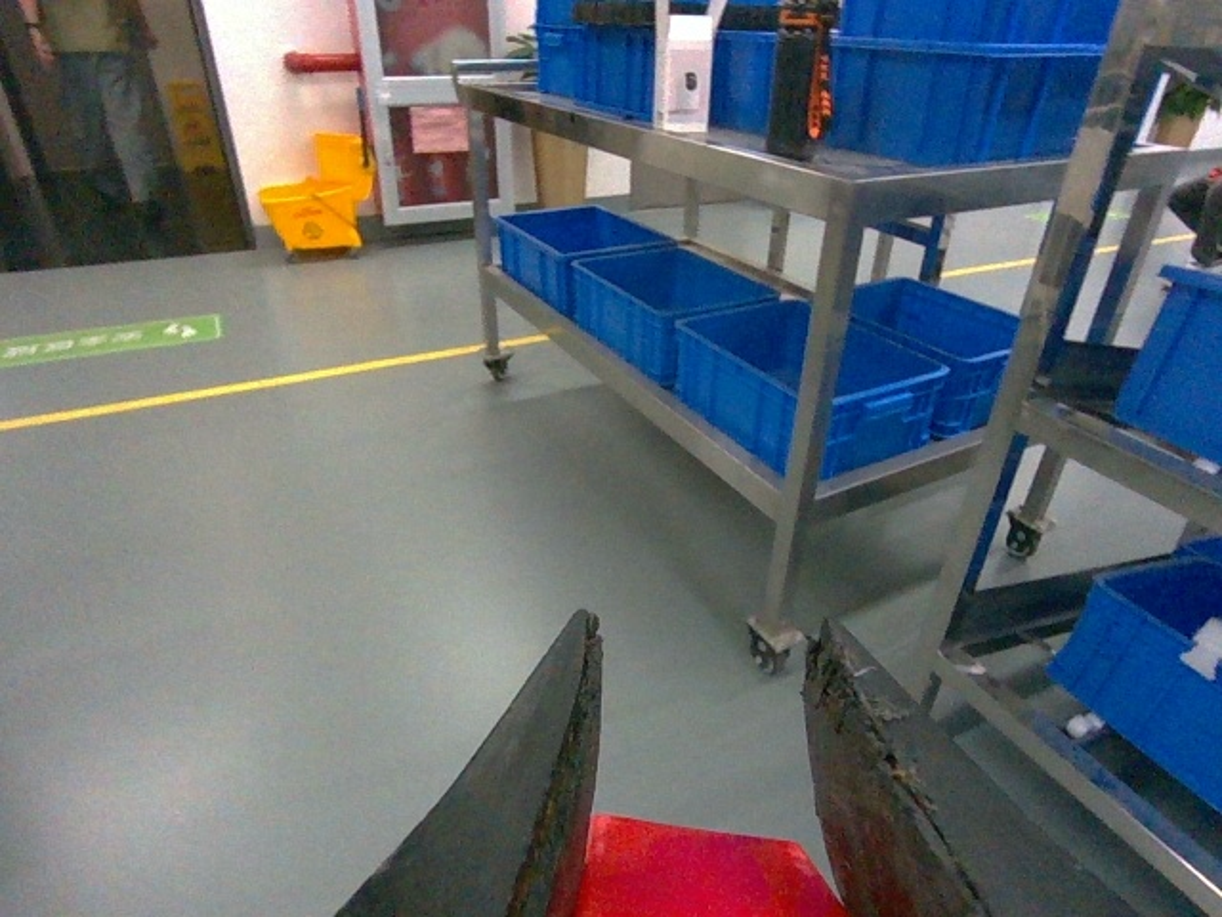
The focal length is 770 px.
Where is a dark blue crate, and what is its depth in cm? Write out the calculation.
Location: (1169, 400)
Endpoints: (1168, 266), (1168, 440)
Apparent size = 440 - 266 = 174 px
Real size ≈ 19.0 cm
Distance = focal length * real size / apparent size = 770 * 19.0 / 174 = 84.1 cm
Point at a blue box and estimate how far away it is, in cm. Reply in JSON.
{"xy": [673, 276], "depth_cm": 205.2}
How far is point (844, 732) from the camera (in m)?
0.08
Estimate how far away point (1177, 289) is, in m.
0.83
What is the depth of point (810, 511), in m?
1.27
